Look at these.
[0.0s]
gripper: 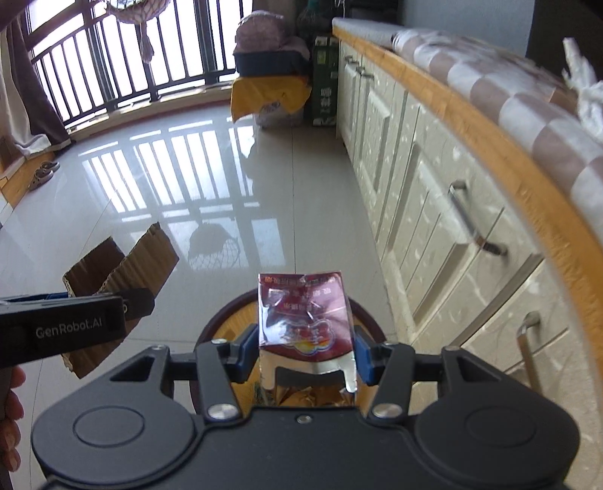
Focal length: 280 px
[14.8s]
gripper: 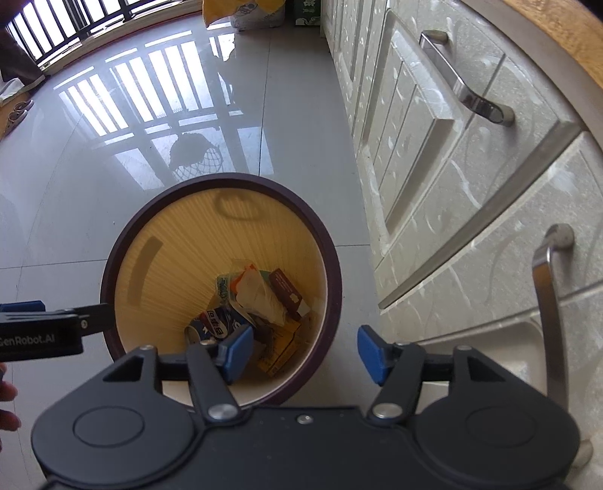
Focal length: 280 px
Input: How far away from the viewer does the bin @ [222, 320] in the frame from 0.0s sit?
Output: 13.9 inches
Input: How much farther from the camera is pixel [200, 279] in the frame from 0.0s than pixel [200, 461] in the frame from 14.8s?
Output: 26.2 inches
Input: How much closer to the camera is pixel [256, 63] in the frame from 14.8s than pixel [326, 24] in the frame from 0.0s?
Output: 10.4 inches
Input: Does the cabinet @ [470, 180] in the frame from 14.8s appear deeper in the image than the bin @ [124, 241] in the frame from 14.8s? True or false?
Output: false
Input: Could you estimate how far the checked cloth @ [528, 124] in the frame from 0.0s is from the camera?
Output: 4.8 inches
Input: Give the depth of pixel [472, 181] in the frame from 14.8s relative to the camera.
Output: 6.1 inches
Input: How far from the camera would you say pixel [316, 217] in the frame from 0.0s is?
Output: 33.0 inches
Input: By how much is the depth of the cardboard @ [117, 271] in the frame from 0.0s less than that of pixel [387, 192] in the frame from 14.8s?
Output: 7.9 inches
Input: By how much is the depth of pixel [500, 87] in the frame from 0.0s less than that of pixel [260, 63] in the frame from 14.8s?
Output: 24.8 inches
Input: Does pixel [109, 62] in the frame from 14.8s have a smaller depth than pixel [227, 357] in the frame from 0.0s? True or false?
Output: false
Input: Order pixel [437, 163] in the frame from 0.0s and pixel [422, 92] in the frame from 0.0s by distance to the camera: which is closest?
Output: pixel [422, 92] in the frame from 0.0s
